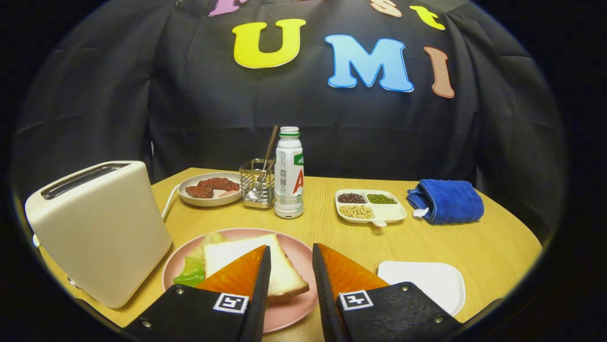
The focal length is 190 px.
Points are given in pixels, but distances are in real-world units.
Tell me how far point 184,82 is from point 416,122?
40.12 inches

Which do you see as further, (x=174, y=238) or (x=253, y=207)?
(x=253, y=207)

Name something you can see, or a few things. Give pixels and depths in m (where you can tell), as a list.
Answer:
- pink plate (297, 309): 0.154 m
- bread slice (231, 253)
- leafy greens (191, 272): 0.169 m
- toaster (101, 228)

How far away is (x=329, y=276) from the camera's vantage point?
9.4cm

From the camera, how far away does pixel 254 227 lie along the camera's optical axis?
1.160 ft

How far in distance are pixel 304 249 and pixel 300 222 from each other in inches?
5.21

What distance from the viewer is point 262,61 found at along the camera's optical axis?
0.628 m

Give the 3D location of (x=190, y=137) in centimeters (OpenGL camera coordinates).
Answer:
(-49.2, 17.0, -71.8)

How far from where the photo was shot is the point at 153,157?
2.497 feet

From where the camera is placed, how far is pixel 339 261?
112 millimetres

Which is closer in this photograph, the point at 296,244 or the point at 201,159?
the point at 296,244

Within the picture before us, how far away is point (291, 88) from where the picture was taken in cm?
65.5

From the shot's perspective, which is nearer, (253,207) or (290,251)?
(290,251)

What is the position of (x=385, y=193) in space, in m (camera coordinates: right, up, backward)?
(0.230, -0.072, -0.493)

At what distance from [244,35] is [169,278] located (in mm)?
944

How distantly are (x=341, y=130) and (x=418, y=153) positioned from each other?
0.351m

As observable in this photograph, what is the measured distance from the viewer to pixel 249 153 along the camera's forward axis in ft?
2.392

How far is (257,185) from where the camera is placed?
16.92 inches
